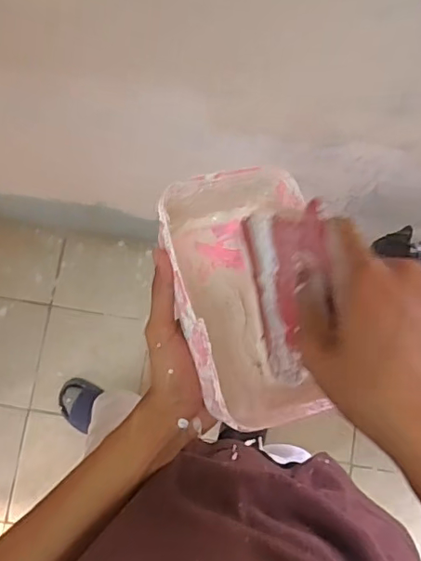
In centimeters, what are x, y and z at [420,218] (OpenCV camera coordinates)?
(40.6, -12.0, 102.6)

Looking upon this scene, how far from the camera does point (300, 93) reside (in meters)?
0.734

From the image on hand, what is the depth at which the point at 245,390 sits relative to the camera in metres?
0.425

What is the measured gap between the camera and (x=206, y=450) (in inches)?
21.15

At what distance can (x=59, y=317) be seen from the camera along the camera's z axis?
1.536 m

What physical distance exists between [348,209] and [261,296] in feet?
2.137

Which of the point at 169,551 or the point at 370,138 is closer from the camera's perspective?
the point at 169,551

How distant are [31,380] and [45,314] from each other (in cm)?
19.1

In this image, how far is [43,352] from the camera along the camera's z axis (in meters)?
1.513

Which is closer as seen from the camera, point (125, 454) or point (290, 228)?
point (290, 228)

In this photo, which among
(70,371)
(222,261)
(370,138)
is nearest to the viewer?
(222,261)

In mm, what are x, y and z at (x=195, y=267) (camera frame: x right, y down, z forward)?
(-13, -11, 446)

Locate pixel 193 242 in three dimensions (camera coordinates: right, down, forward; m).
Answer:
(-0.014, -0.032, 0.451)

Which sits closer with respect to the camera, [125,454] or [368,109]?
[125,454]

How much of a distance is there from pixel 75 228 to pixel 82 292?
20.3cm

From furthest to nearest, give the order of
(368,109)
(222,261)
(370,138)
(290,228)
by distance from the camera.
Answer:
(370,138) > (368,109) > (222,261) > (290,228)

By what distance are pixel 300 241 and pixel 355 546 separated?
0.790ft

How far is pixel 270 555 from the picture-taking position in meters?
0.350

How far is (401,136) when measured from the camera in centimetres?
74.1

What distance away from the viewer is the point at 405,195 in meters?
0.937

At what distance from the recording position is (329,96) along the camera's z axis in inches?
27.77

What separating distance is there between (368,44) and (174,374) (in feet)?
1.426

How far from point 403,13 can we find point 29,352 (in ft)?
4.293
